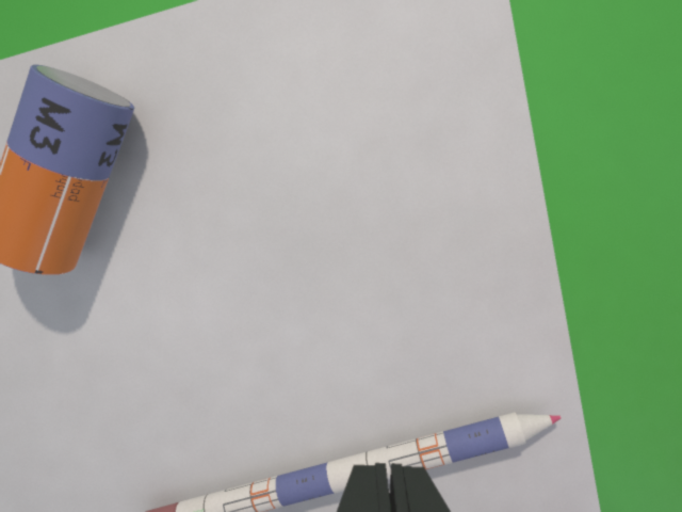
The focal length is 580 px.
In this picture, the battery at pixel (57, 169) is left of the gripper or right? left
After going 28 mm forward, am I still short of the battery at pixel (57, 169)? Yes.
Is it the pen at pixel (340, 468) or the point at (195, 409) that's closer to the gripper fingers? pen at pixel (340, 468)
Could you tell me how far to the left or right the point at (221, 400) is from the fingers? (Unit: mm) 48 to the left
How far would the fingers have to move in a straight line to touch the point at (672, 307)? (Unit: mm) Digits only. 105
